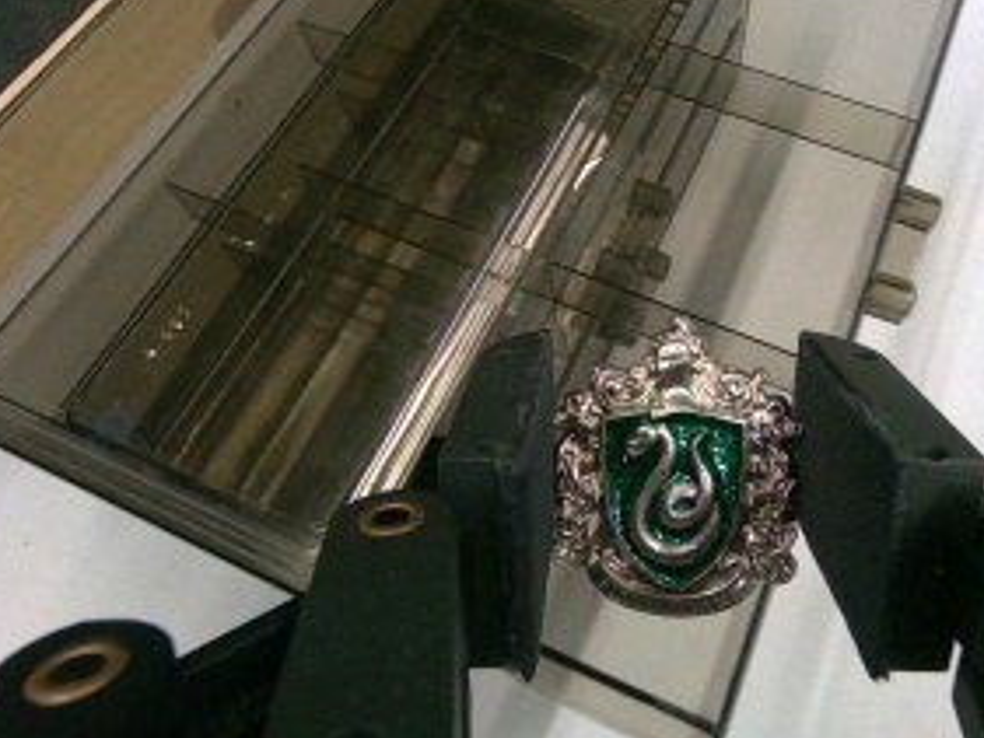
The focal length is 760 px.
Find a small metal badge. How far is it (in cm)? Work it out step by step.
Pixel: (677, 428)
Edge pixels: (557, 464), (788, 469)
Size in pixels = √((788 - 557)² + (469 - 464)²) = 231 px
Physical size ≈ 2.7 cm
Distance from the camera = focal length · physical size / size in pixels = 760 · 2.7 / 231 = 8.9 cm
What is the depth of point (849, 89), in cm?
30.7
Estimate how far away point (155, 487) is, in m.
0.133
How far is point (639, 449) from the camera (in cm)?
8.6
